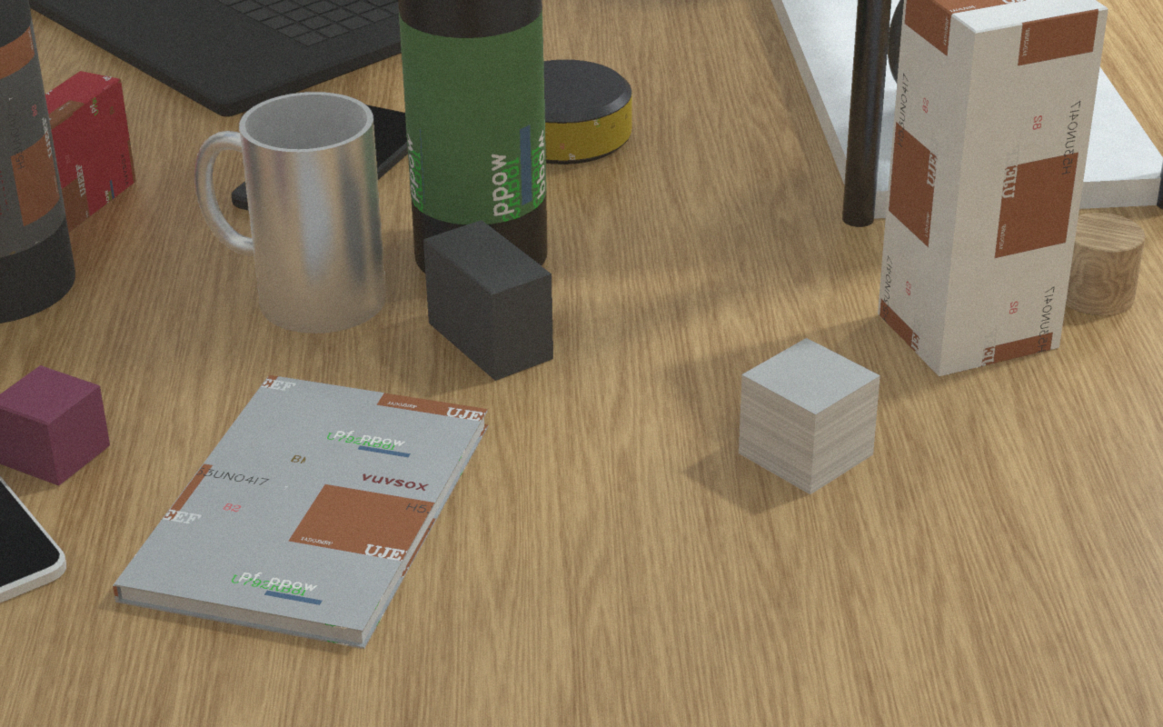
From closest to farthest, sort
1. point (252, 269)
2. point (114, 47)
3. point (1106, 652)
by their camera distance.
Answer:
point (1106, 652) < point (252, 269) < point (114, 47)

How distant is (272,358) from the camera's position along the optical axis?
1.055 m

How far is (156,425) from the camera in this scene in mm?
1004

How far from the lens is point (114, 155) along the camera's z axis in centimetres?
119.3

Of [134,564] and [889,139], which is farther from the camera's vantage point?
[889,139]

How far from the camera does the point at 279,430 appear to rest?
982mm

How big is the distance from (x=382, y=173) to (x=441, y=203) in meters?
0.140

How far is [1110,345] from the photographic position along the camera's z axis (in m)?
1.057

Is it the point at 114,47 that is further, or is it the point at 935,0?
the point at 114,47

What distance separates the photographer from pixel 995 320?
3.370 ft

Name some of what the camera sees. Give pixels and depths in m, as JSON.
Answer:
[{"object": "cylinder", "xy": [1105, 264], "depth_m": 1.064}, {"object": "mug", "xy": [305, 209], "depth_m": 1.033}]

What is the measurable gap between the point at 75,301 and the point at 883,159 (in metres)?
0.477

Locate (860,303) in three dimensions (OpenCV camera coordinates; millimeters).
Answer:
(153, -33, 1095)

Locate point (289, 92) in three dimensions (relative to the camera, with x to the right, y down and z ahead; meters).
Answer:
(-0.192, -0.178, 1.316)

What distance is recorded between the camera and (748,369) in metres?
1.041

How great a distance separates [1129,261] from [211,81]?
0.602 meters

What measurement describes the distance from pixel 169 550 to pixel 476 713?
17.2cm

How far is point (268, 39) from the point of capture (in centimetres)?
136.4
